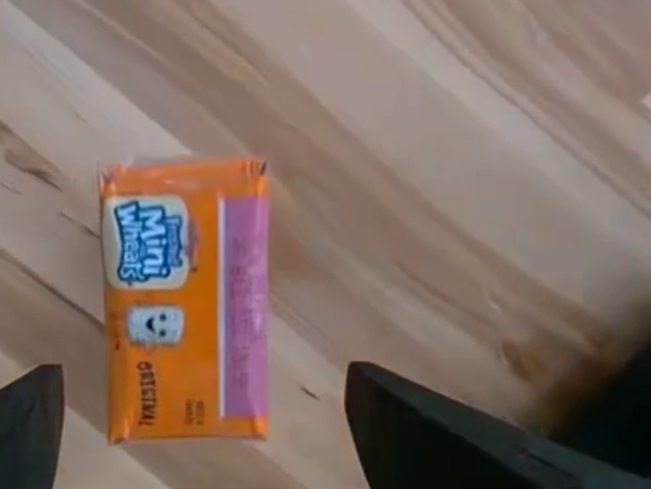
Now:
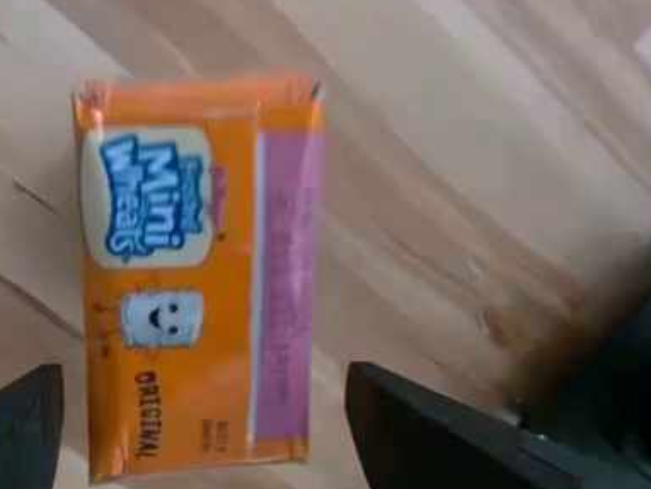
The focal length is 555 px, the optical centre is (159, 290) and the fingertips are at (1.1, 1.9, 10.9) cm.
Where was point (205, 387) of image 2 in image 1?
[187, 375]
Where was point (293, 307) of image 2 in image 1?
[249, 320]
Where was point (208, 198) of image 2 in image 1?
[186, 243]
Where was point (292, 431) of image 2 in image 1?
[253, 413]
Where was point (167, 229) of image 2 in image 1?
[158, 263]
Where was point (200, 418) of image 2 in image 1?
[184, 398]
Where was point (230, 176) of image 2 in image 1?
[202, 228]
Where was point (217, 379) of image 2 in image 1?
[195, 369]
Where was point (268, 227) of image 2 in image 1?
[228, 263]
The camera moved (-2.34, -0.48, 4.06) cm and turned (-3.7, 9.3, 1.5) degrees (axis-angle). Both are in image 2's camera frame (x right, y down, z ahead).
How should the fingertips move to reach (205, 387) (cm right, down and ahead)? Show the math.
Match in image 1: (187, 375)
Lens distortion: small
Corrected for the turn = (187, 375) rotated by (3.7, -9.3, -1.5) degrees = (98, 339)
Shift in x = 98 - 205 = -107 px
Pixels from centre = 98 - 159 = -61 px
Depth = (focal length × move right - pixels from centre × move ahead) / shift = (555 × (-2.34) - (-61) × 4.06) / (-107) = (-1298.7 - (-247.66)) / (-107) = -1051.04 / (-107) = 9.8 cm
Right of the camera = (x - centre x) × depth / focal length = (205 - 159) × 9.8 / 555 = 0.8 cm
Down from the camera = (y - centre y) × depth / focal length = (387 - 290) × 9.8 / 555 = 1.7 cm
From the fingertips = (right, down, depth) - fingertips = (0.8, 1.7, 9.8) - (1.1, 1.9, 10.9) = (-0.3, -0.2, -1.1) cm
If I closed now, would that point be between the fingertips? yes
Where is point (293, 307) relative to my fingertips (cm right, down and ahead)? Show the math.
Match in image 1: (249, 320)
Lens distortion: small
Corrected for the turn = (249, 320) rotated by (3.7, -9.3, -1.5) degrees = (158, 283)
Shift in x = 158 - 293 = -135 px
Pixels from centre = 158 - 159 = -1 px
Depth = (focal length × move right - pixels from centre × move ahead) / shift = (555 × (-2.34) - (-1) × 4.06) / (-135) = (-1298.7 - (-4.06)) / (-135) = -1294.64 / (-135) = 9.6 cm
Right of the camera = (x - centre x) × depth / focal length = (293 - 159) × 9.6 / 555 = 2.3 cm
Down from the camera = (y - centre y) × depth / focal length = (307 - 290) × 9.6 / 555 = 0.3 cm
From the fingertips = (right, down, depth) - fingertips = (2.3, 0.3, 9.6) - (1.1, 1.9, 10.9) = (1.2, -1.6, -1.3) cm
If I closed now, would that point be between the fingertips? no
